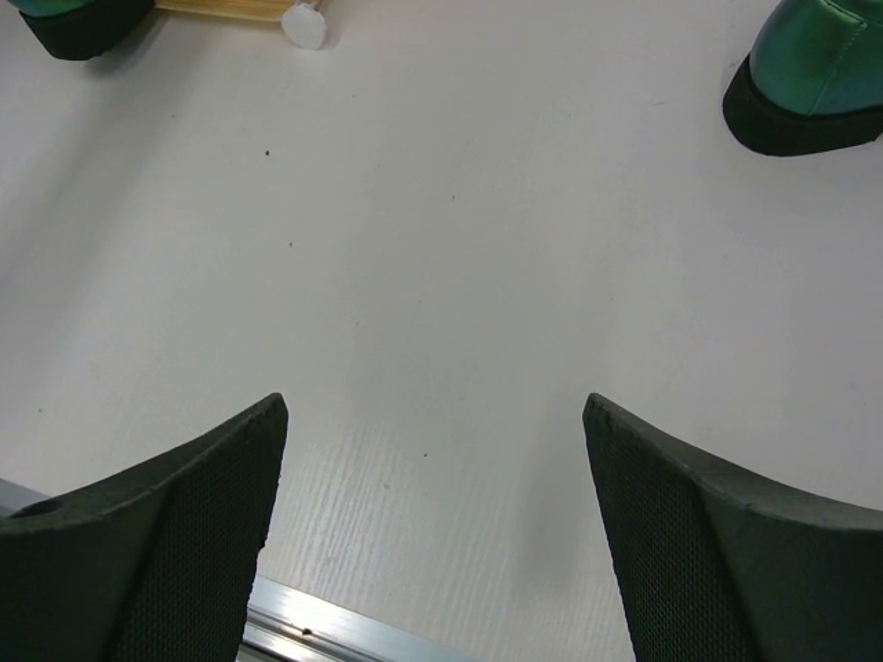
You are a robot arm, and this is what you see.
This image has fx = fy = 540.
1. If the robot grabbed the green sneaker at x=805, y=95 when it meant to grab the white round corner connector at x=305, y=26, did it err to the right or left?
Right
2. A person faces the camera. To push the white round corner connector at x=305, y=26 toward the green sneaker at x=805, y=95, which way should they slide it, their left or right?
Left
